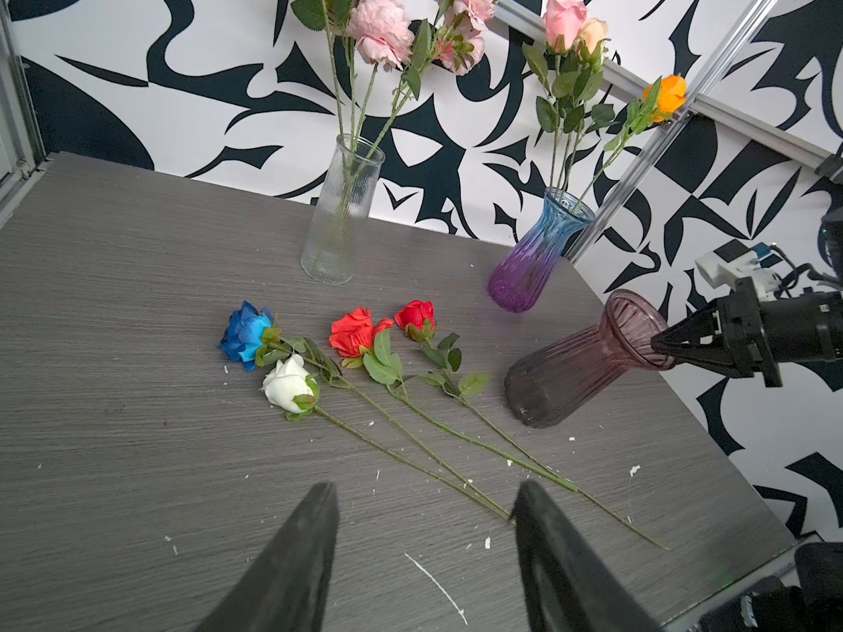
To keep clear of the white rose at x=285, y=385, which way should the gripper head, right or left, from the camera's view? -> Right.
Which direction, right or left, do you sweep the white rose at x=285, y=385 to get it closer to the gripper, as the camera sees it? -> Right.
